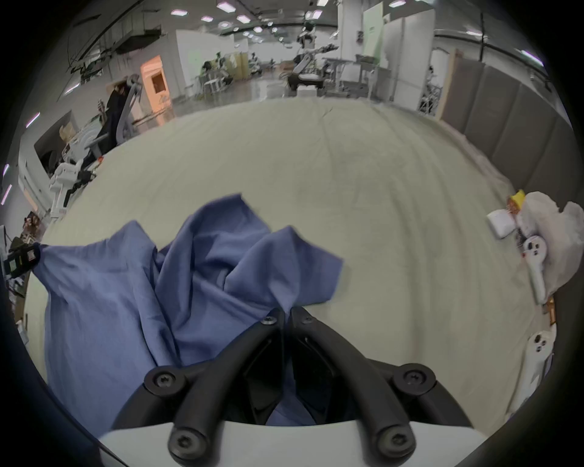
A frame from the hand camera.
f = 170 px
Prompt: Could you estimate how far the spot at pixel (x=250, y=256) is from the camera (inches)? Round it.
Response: Looks like 4 inches.

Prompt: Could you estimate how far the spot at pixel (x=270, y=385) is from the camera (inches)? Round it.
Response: Looks like 3 inches.

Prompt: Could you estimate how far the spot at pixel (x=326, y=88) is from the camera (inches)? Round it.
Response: Looks like 99 inches.

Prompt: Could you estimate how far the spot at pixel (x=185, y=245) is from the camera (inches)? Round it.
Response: Looks like 5 inches.

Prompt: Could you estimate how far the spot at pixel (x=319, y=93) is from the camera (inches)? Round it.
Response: Looks like 93 inches.

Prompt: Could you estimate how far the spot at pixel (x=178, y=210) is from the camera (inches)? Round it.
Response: Looks like 7 inches.

